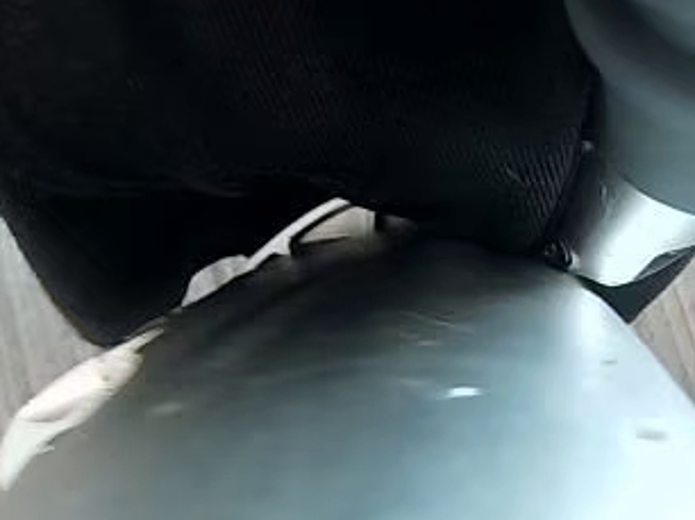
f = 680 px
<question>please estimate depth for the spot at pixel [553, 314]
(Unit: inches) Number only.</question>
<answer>3.8</answer>
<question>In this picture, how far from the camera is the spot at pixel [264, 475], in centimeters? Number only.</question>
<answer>8.1</answer>
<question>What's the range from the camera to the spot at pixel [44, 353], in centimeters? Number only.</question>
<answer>59.6</answer>
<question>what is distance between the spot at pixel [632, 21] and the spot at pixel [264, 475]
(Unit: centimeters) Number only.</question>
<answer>6.3</answer>
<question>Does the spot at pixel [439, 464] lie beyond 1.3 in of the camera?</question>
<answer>yes</answer>
